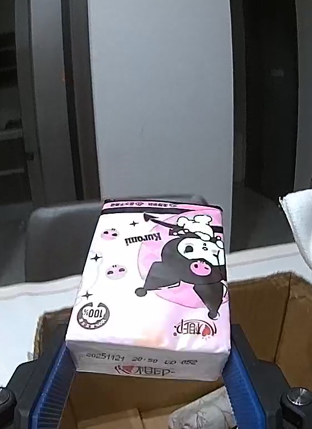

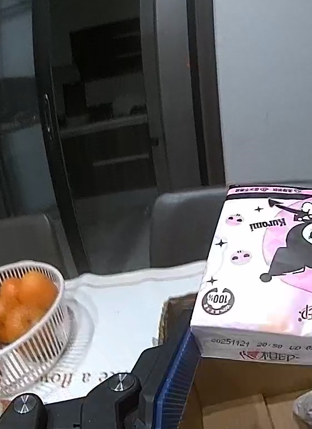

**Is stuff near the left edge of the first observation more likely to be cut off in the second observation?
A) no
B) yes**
A

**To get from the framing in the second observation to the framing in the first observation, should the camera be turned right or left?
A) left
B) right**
B

